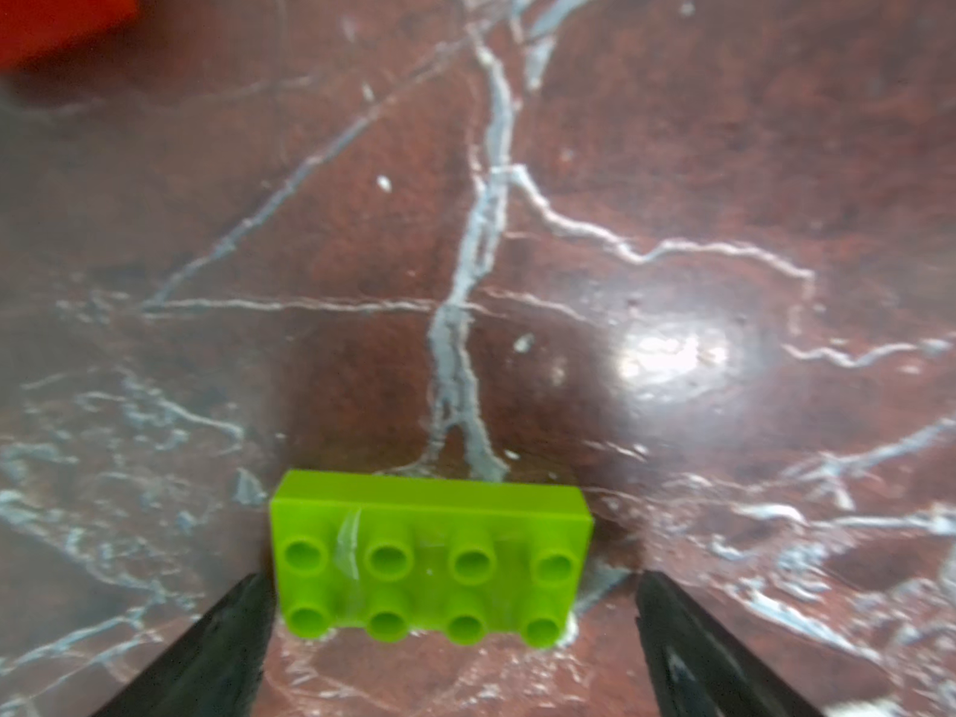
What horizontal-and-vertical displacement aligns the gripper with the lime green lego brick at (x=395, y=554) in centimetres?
1.1 cm left and 2.0 cm up
